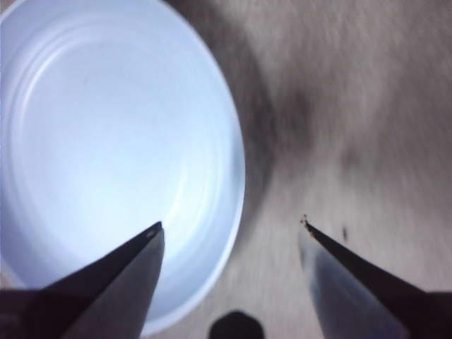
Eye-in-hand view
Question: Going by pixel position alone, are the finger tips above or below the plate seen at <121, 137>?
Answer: below

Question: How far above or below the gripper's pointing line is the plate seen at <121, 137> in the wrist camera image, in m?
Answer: up by 0.018 m

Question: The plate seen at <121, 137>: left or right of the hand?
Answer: left

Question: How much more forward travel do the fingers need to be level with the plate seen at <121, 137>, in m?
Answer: 0.080 m

